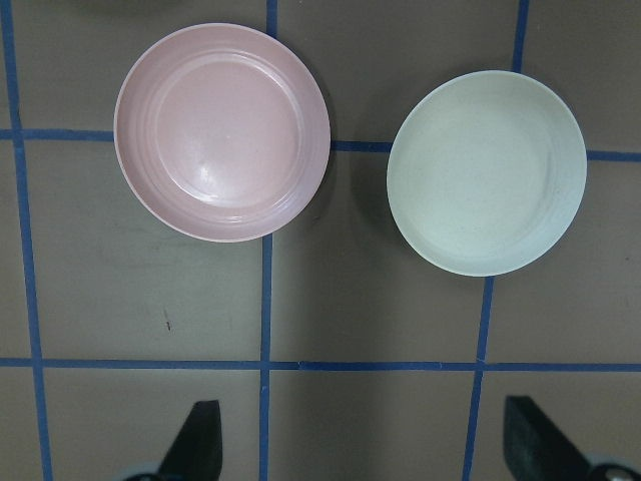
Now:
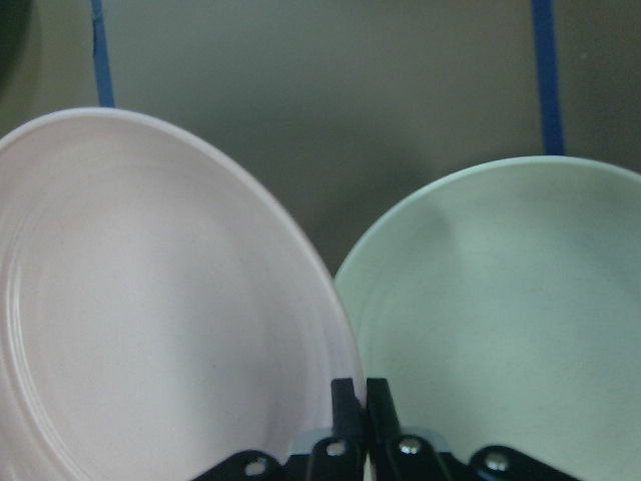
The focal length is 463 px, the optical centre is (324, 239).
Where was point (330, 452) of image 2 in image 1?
on the gripper
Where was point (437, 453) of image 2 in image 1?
on the gripper
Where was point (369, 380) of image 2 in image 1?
on the gripper
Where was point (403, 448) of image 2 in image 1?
on the gripper
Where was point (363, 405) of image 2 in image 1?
on the gripper
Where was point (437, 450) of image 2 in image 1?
on the gripper
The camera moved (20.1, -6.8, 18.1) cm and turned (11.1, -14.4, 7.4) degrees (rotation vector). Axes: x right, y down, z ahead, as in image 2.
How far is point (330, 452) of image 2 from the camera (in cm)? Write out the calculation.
Match in image 1: it moves with the camera, so can't triangulate
Estimated depth: about 11.1 cm
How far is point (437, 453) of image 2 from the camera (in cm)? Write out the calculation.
Match in image 1: it moves with the camera, so can't triangulate
Estimated depth: about 11.2 cm
